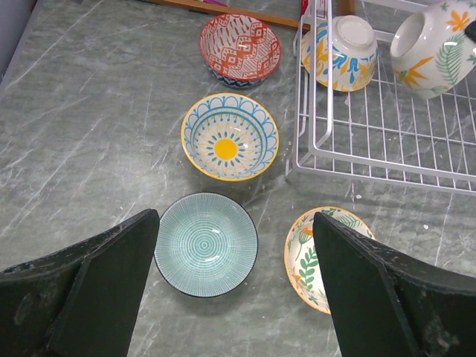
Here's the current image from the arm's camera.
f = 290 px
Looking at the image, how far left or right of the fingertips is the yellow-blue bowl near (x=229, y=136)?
Left: 16 millimetres.
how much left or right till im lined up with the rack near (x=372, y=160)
Right: 146 millimetres.
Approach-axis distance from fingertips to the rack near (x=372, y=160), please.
144 millimetres.
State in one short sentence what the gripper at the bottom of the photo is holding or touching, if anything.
The gripper is open and doesn't appear to be holding anything.
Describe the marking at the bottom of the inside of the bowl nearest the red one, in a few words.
yellow sun-like or flower-like circle
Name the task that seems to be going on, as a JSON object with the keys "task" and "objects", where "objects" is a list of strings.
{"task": "moving bowls to or from a dish rack", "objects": ["bowls", "dish rack"]}
